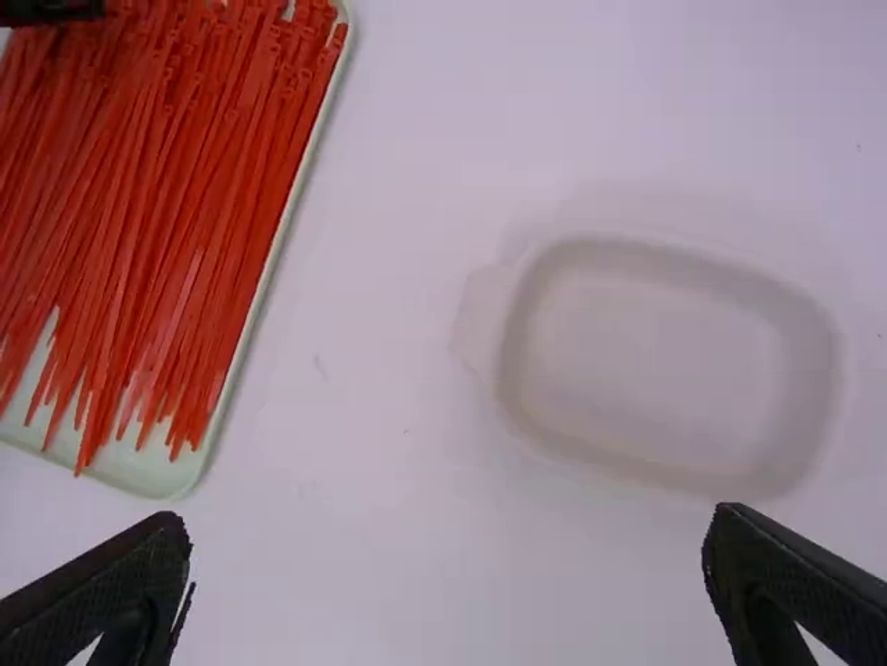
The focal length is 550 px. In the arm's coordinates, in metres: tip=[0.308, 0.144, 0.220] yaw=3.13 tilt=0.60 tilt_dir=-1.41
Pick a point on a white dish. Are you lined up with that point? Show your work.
White dish: at (665, 361)
Spot straight below the gripper: (497, 449)
Gap right in the image: about 0.105 m
Gap up in the image: about 0.053 m
Image right, in the arm's axes = (cos(yaw), sin(yaw)) = (cos(3.13), sin(3.13)) = (-1.000, 0.012)
Image up, in the arm's axes = (-sin(yaw), cos(yaw)) = (-0.012, -1.000)
Move = gap right * image right + gap up * image up = 0.105 * (-1.000, 0.012) + 0.053 * (-0.012, -1.000) = (-0.106, -0.052) m
Target = tip + move = (0.308, 0.144) + (-0.106, -0.052) = (0.202, 0.092) m
Distance to move = sqrt((-0.106)^2 + (-0.052)^2) = 0.118 m
Lined up (within 0.02 m)? 0.118 >= 0.02, so no
